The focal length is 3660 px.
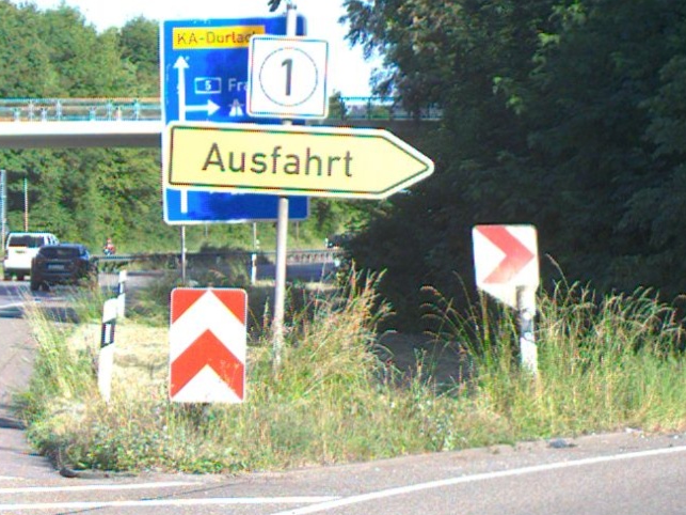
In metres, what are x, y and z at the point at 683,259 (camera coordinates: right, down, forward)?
(4.66, 0.02, 50.67)

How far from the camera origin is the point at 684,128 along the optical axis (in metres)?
50.7

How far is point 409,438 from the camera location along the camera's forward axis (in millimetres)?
25736

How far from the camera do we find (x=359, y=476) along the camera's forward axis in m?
24.1

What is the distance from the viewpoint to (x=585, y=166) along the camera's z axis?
183 feet

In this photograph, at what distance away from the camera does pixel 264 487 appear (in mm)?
22811

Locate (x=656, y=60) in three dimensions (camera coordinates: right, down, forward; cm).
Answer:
(460, -288, 5437)

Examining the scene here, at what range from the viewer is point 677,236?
55.4 meters

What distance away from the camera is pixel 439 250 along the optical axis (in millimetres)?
70516

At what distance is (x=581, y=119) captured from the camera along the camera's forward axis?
6005cm

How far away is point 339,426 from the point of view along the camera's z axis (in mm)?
24668
